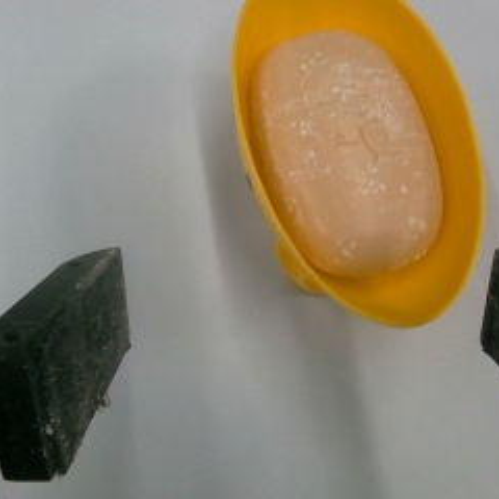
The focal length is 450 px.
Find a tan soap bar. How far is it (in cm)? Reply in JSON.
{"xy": [346, 144], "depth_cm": 13.8}
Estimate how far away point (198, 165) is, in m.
0.20
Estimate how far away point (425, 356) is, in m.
0.17
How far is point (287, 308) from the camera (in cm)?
17.7
